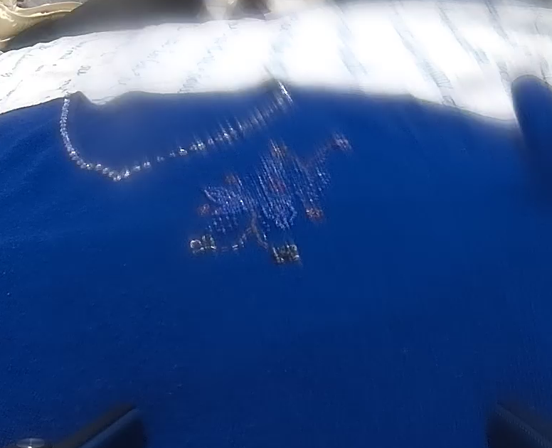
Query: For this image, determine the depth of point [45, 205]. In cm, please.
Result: 26.6cm
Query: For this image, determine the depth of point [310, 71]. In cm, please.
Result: 44.8cm
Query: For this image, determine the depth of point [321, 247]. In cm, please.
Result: 21.3cm
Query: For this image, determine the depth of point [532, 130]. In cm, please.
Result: 26.6cm
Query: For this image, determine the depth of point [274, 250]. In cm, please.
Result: 21.3cm
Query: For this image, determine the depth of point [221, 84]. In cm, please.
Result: 42.5cm
